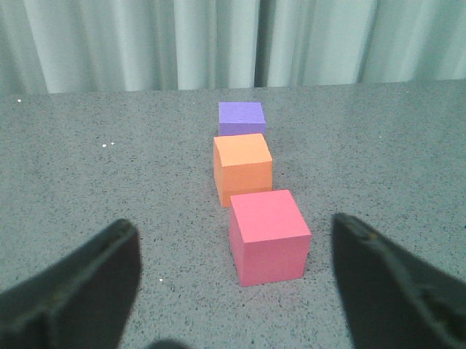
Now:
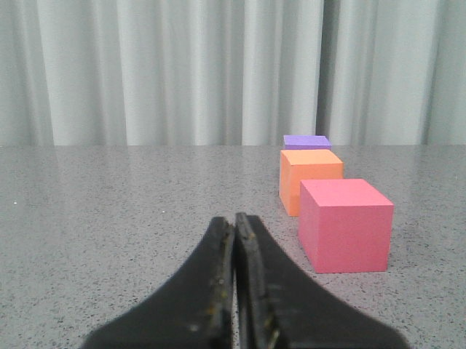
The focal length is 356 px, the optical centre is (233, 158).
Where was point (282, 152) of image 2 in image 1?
[215, 140]
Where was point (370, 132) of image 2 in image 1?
[309, 70]
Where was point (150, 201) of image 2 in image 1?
[80, 192]
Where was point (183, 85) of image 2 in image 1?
[103, 22]
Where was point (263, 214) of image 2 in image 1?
[197, 206]
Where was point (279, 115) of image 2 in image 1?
[216, 55]
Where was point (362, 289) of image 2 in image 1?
[280, 303]
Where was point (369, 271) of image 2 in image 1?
[288, 279]
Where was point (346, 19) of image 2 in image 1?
out of view
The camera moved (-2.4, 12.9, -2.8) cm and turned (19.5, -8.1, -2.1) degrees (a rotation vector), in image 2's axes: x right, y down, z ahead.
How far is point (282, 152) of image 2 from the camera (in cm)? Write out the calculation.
Match in image 1: (215, 140)
Lens distortion: small
Without the rotation = (215, 140) rotated by (-19.5, 8.1, 2.1) degrees = (265, 265)
Disparity in y = 265 - 152 = 113 px
Pixels from centre = 265 - 158 = 107 px
Depth = (focal length × move down - pixels from centre × move ahead) / disparity = (356 × 12.9 - 107 × (-2.8)) / 113 = (4592.4 - (-299.6)) / 113 = 4892 / 113 = 43.3 cm
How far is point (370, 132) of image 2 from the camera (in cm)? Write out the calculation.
Match in image 1: (309, 70)
Lens distortion: small
Without the rotation = (309, 70) rotated by (-19.5, 8.1, 2.1) degrees = (363, 196)
Disparity in y = 196 - 132 = 64 px
Pixels from centre = 196 - 158 = 38 px
Depth = (focal length × move down - pixels from centre × move ahead) / disparity = (356 × 12.9 - 38 × (-2.8)) / 64 = (4592.4 - (-106.4)) / 64 = 4698.8 / 64 = 73.4 cm
